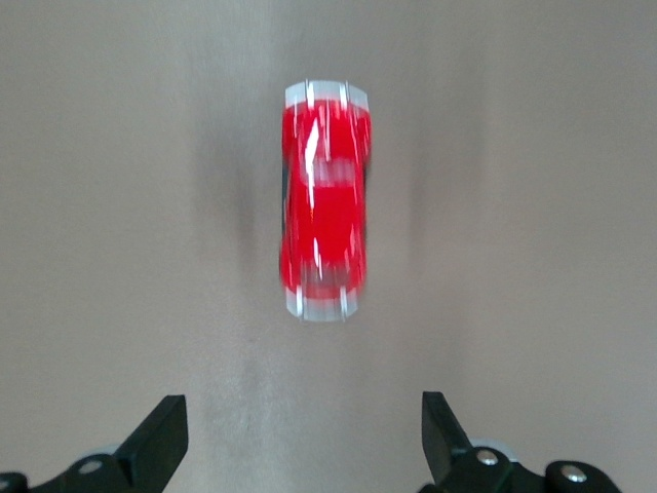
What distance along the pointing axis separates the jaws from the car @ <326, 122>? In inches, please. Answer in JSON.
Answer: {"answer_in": 0.9}
